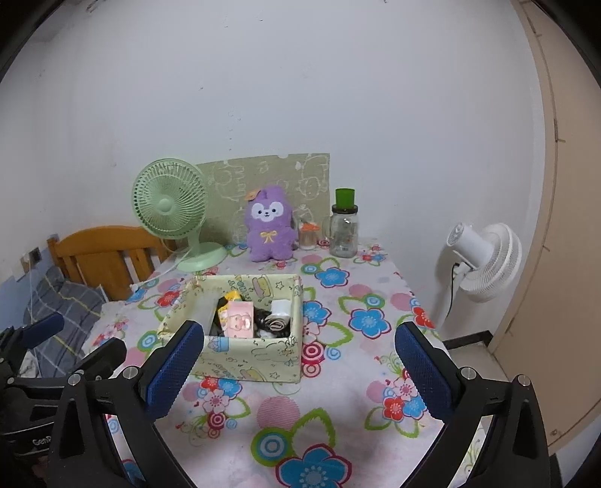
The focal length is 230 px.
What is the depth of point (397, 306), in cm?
43.9
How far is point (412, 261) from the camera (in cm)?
79.7
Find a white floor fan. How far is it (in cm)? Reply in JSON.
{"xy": [489, 253], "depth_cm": 55.7}
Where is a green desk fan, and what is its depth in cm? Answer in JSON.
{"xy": [169, 189], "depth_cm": 47.0}
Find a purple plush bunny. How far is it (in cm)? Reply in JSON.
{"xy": [270, 238], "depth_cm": 61.9}
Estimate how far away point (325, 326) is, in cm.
40.5
